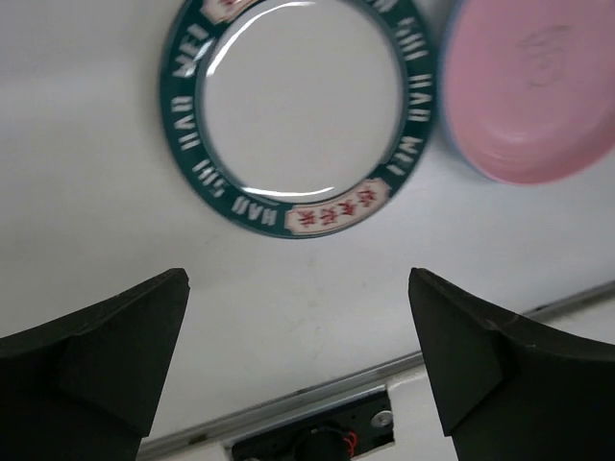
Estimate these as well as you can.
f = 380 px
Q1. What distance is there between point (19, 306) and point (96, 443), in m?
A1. 0.285 m

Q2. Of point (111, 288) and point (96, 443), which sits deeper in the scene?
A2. point (111, 288)

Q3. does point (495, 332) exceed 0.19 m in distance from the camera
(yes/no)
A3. no

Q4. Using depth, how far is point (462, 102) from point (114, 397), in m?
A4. 0.306 m

